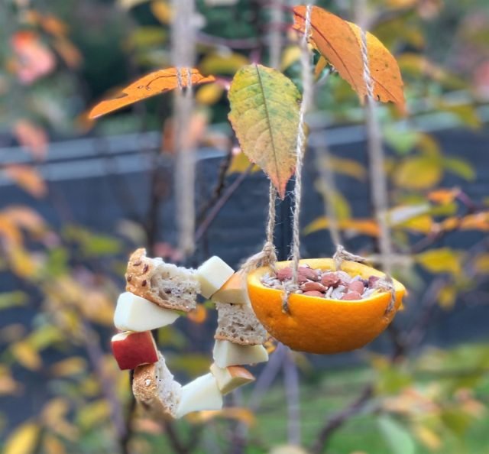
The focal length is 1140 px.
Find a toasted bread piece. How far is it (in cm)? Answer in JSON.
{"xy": [162, 282], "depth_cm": 63.9}
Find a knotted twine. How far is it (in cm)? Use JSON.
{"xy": [300, 156], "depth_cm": 60.3}
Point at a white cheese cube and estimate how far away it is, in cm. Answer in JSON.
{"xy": [140, 314], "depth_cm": 63.1}
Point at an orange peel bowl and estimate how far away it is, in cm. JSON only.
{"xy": [322, 312], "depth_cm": 60.5}
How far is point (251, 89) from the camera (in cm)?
61.0
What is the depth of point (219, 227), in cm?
93.7
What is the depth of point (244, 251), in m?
0.906
